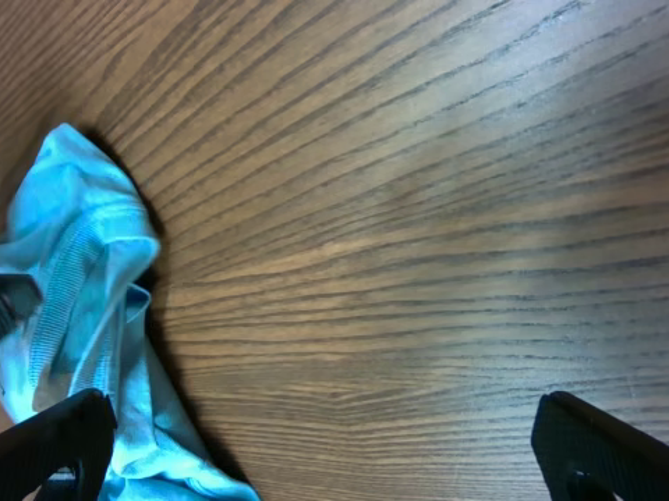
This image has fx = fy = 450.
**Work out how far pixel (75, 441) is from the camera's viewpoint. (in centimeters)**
approx. 8.0 centimeters

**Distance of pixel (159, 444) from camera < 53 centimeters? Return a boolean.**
true

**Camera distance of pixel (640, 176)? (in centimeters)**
approx. 13.7 centimeters

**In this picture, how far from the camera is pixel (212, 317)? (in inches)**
approx. 9.8 inches

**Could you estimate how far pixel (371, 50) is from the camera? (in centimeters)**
approx. 16.1 centimeters

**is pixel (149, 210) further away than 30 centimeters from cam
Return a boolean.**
false

